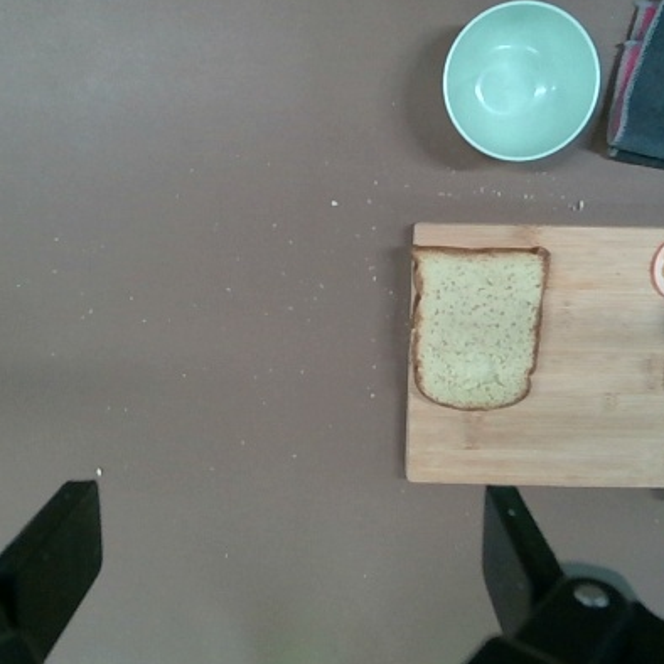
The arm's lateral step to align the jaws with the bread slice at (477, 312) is 5.1 inches to the right.
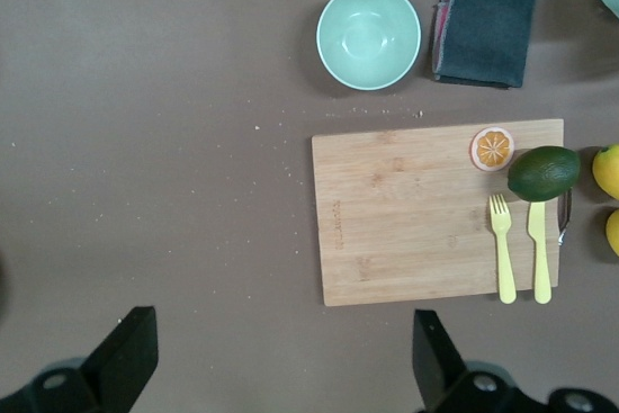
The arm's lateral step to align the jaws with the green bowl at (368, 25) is 3.0 inches to the right.
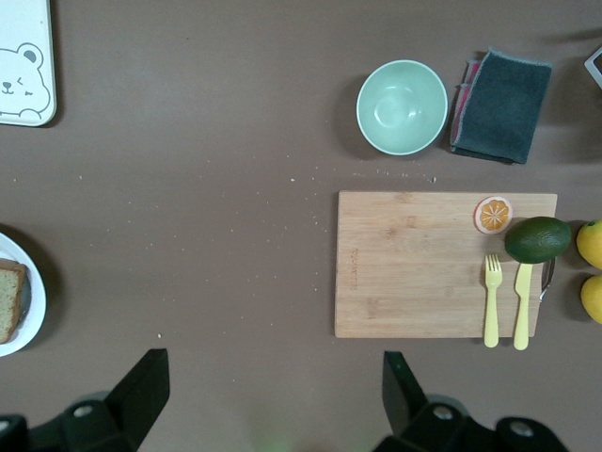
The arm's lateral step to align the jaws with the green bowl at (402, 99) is 6.0 inches to the right.
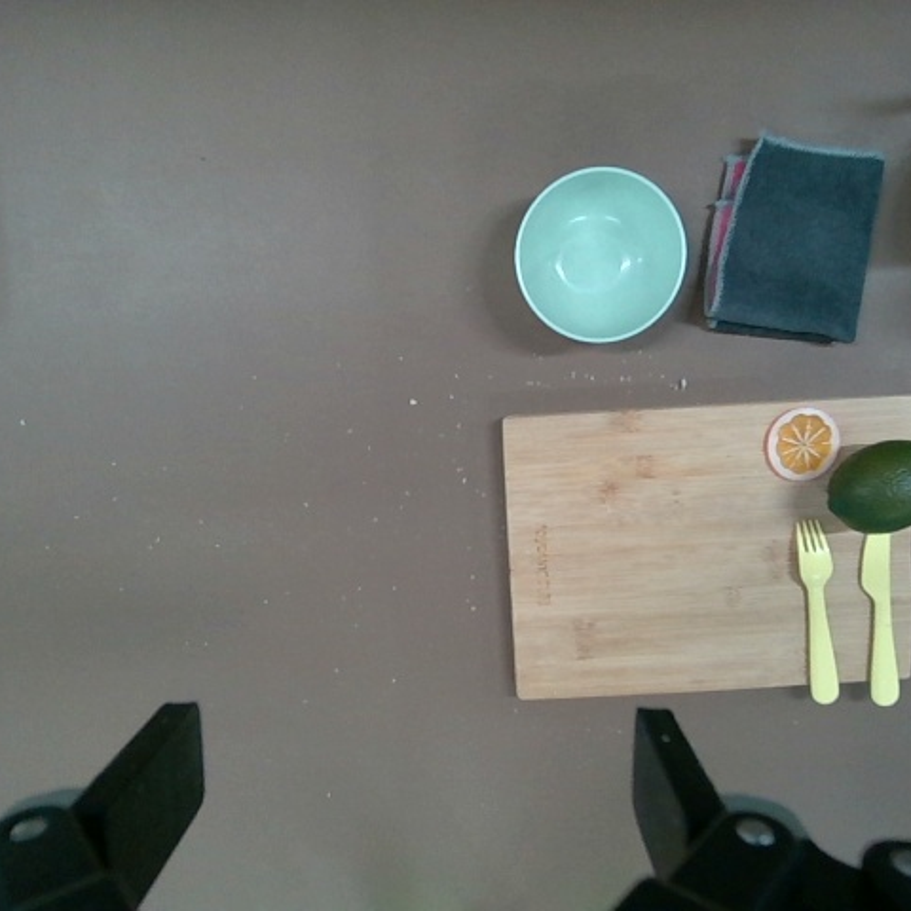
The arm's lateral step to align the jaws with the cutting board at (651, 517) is 6.2 inches to the right.
